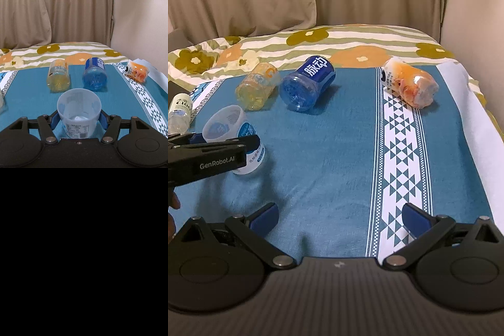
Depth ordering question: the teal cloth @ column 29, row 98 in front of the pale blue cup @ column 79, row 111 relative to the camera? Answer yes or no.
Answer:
no
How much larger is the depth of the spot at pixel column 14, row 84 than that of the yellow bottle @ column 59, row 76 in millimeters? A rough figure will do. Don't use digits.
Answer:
forty millimetres
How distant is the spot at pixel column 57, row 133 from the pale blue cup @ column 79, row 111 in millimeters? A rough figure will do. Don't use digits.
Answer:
sixty millimetres
